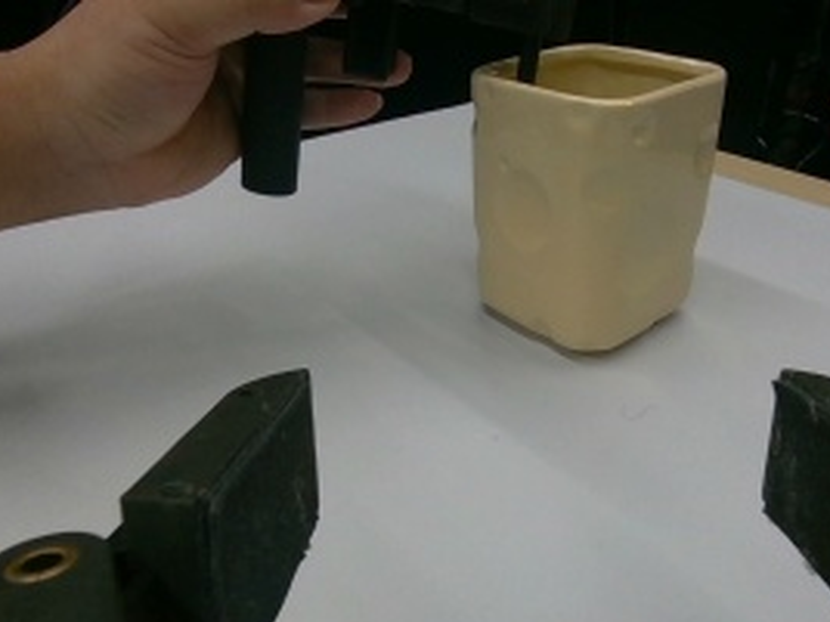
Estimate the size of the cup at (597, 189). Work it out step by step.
Real size ≈ 13.7 cm
Edges: (597, 47), (597, 351)
Size in pixels = 351 - 47 = 304 px
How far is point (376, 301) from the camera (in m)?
0.340
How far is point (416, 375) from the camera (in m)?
0.286
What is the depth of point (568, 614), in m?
0.190
